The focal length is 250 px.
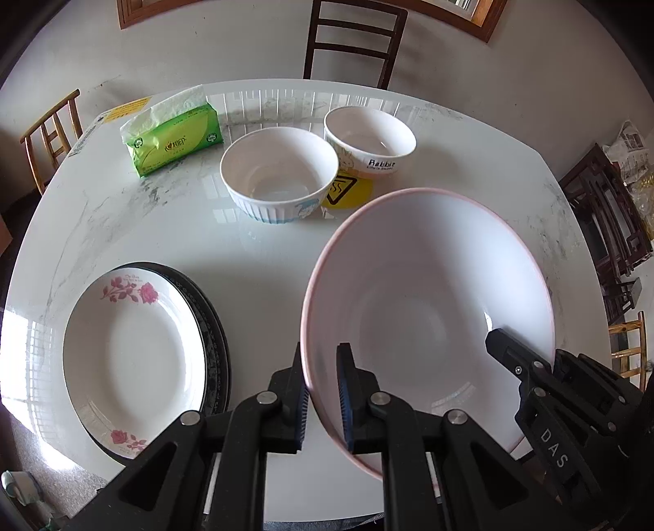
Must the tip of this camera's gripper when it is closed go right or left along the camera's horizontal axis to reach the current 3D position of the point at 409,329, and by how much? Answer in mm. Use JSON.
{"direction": "right", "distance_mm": 60}

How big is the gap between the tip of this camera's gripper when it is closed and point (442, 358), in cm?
9.3

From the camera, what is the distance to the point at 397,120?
0.275 metres

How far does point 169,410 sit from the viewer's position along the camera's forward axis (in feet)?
0.548

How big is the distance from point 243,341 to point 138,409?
0.128 m

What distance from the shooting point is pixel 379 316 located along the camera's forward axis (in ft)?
0.522

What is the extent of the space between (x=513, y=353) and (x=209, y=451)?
0.158 m

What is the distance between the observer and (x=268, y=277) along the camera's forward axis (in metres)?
0.240

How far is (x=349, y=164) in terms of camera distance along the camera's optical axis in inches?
10.30

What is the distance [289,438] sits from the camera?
2.53 inches

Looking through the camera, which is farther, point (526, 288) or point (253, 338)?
point (253, 338)

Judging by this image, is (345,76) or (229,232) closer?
(229,232)

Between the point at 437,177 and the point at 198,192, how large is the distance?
0.341m

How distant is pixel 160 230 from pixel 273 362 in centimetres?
19.9

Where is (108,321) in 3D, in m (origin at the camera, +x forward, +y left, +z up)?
(0.182, 0.215, -0.039)

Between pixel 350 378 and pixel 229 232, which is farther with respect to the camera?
pixel 229 232

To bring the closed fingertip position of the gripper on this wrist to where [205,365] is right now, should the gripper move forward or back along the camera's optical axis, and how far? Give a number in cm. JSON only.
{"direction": "forward", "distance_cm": 3.3}

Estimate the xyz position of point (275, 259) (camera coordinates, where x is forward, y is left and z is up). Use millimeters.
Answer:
(248, 47, 23)

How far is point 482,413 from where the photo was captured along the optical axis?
12.4 cm

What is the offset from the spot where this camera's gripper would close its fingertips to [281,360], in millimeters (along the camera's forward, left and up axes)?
(83, 36, -35)

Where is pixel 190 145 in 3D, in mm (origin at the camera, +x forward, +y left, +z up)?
(272, 181, 189)

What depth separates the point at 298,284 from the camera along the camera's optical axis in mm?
241

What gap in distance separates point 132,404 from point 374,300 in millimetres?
235

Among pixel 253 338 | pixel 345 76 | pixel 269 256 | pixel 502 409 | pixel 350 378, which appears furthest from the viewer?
pixel 345 76

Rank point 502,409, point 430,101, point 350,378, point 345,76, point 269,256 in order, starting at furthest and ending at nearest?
1. point 430,101
2. point 345,76
3. point 269,256
4. point 502,409
5. point 350,378

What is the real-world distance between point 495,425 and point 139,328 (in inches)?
11.66

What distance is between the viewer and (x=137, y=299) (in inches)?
7.59
